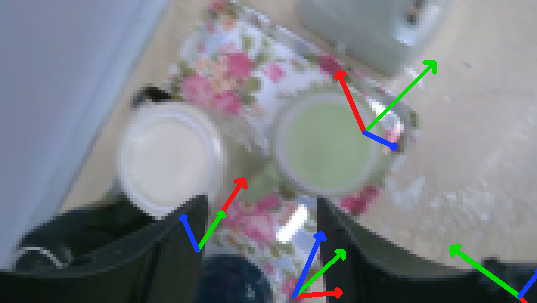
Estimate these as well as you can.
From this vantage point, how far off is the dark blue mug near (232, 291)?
Around 23.9 cm.
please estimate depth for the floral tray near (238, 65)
27.8 cm, roughly.
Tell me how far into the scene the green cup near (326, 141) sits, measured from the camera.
16.1 cm, roughly.
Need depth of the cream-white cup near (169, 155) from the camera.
It's 20.2 cm away.
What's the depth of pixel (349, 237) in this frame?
Close to 9.1 cm.
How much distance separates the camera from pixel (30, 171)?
32.7 cm, roughly.
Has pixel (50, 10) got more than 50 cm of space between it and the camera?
no
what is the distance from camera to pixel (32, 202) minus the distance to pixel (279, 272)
It's 7.6 cm deeper.
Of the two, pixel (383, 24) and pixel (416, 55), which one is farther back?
Farther: pixel (416, 55)
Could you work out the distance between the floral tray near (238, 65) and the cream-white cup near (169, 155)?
They're about 11.8 cm apart.
